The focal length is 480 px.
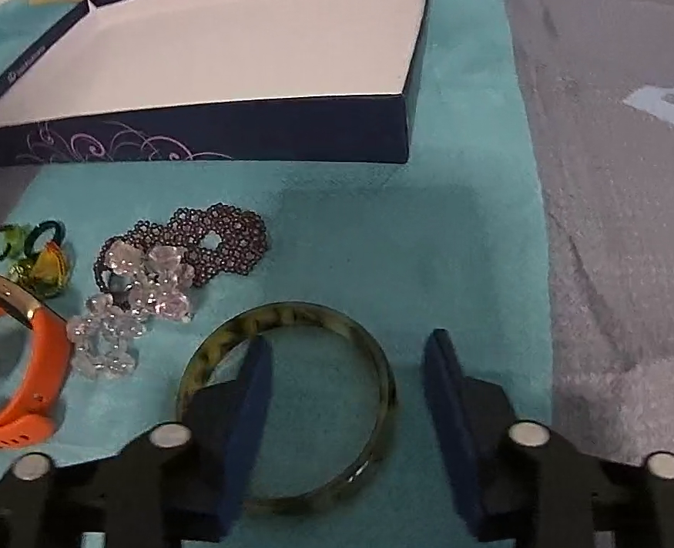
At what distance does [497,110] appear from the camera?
18.5cm

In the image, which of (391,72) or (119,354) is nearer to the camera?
(119,354)

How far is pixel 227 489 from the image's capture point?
2.91 inches

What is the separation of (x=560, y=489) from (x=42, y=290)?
188 millimetres

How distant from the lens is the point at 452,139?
179 mm

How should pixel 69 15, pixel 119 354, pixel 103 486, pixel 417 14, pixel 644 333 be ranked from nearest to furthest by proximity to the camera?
pixel 103 486 → pixel 644 333 → pixel 119 354 → pixel 417 14 → pixel 69 15

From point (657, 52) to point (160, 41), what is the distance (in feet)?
1.037

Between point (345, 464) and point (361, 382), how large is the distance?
2.4 cm

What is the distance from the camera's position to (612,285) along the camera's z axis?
12.9 centimetres

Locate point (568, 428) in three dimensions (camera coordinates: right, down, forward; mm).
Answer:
(60, 42, 108)

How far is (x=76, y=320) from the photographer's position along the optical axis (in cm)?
14.5

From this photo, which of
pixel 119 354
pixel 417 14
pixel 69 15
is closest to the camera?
pixel 119 354

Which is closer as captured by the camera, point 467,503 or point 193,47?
point 467,503

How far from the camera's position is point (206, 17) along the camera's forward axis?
290mm

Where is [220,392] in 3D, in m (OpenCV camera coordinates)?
(-0.024, 0.025, 0.096)

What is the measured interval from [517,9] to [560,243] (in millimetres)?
170

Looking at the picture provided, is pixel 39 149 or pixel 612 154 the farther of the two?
pixel 39 149

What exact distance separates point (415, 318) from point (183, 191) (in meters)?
0.112

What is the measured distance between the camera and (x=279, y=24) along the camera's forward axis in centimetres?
26.1

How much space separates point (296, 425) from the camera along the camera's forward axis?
125 mm

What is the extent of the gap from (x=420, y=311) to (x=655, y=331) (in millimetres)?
74

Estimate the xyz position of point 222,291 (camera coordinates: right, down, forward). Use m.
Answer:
(-0.039, 0.006, 0.156)

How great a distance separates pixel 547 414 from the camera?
0.367 ft
